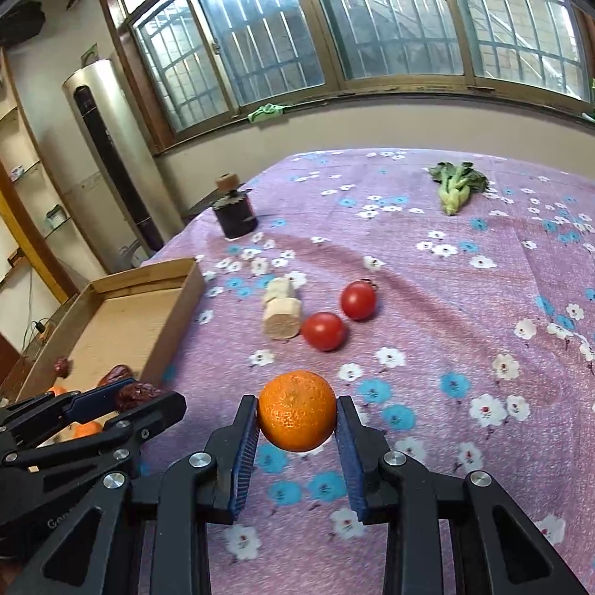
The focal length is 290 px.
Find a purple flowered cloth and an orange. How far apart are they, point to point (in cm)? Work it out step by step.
Purple flowered cloth: at (507, 353), depth ~ 16.6 cm
Orange: at (296, 403), depth ~ 10.7 cm
Difference in the image plane ~ 14.9 cm
Depth difference = 16.6 - 10.7 = 5.9 cm
Total distance = sqrt(difference in the image plane**2 + depth difference**2) = sqrt(14.9**2 + 5.9**2) = 16.0 cm
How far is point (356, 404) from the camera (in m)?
0.19
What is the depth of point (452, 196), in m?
0.31
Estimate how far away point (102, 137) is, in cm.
122.2
